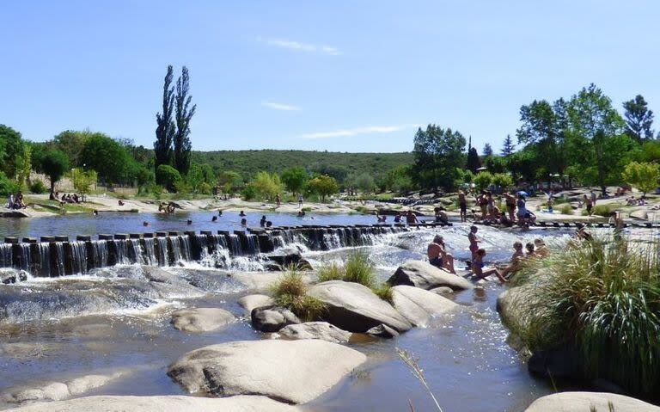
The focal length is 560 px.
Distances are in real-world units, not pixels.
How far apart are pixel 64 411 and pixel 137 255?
12332 mm

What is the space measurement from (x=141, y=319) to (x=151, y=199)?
45576mm

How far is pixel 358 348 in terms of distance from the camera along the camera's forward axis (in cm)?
806

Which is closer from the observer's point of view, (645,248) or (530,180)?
(645,248)

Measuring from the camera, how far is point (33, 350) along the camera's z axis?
7.53 m

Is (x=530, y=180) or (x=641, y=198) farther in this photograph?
(x=530, y=180)

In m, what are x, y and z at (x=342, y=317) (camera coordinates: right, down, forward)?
(0.20, 1.81, 9.14)

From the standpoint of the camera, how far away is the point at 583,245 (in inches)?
271

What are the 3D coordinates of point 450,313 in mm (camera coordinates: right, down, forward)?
(2274, 2023, 10625)

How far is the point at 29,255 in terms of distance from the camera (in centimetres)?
1409

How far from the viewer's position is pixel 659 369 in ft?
18.5

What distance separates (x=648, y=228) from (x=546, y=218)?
35.8 feet

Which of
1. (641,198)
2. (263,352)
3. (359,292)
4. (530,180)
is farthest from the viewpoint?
(530,180)

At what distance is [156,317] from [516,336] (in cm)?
594

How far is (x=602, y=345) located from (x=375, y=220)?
106ft

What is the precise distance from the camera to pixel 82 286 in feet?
39.0

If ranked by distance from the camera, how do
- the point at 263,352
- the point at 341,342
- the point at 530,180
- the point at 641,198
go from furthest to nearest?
the point at 530,180 > the point at 641,198 > the point at 341,342 > the point at 263,352

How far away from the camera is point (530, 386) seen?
646cm

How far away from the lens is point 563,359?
6484 millimetres

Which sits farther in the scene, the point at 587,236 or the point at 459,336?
the point at 459,336

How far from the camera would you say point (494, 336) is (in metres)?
8.91

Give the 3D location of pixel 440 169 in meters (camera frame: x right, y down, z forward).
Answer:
(15.17, -4.96, 77.50)

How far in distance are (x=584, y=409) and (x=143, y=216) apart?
36.7 meters
